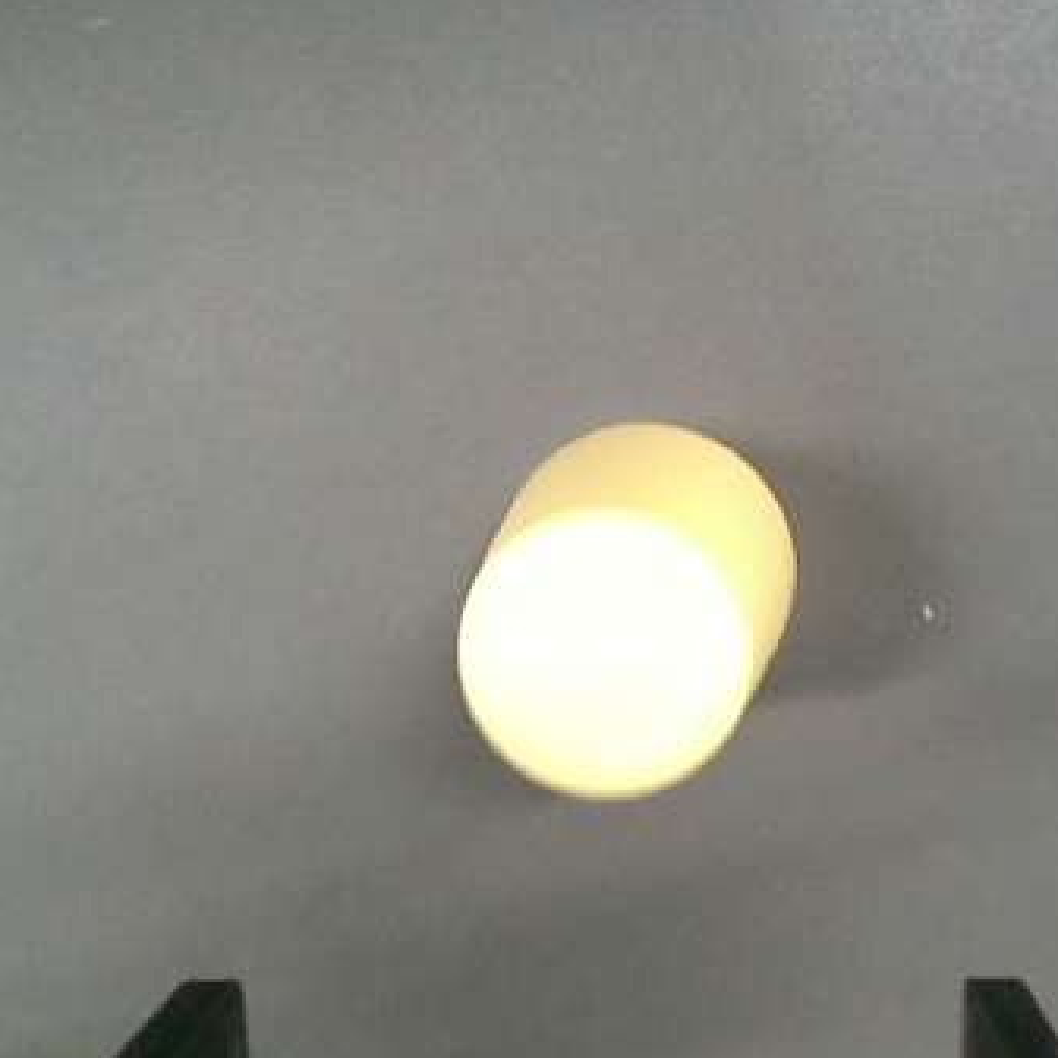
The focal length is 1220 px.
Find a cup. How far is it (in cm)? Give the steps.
Location: (621, 637)
Endpoints: (492, 545), (759, 678)
Apparent size = √((759 - 492)² + (678 - 545)²) = 298 px
Real size ≈ 5.8 cm
Distance from the camera = focal length × real size / apparent size = 1220 × 5.8 / 298 = 23.7 cm
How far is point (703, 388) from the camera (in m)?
0.30
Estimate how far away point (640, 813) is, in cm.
32.8
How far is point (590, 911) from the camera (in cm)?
33.4
